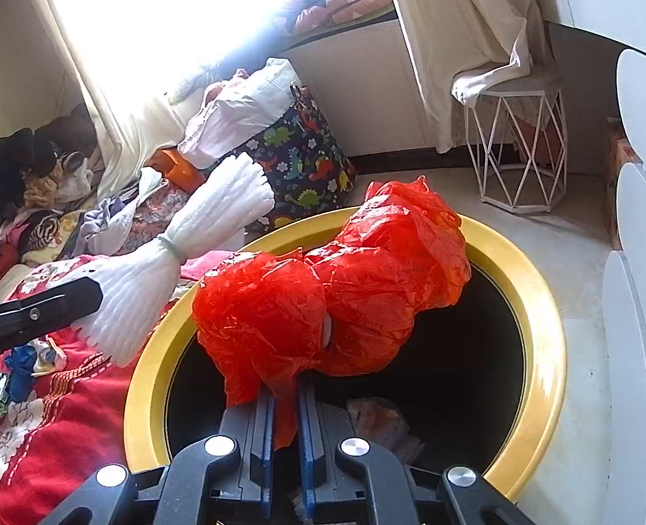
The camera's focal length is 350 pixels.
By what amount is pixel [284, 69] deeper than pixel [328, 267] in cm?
98

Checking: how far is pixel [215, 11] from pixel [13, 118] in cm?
170

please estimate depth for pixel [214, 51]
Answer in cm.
137

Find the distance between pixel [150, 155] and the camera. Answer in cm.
154

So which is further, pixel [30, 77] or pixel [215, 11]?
pixel [30, 77]

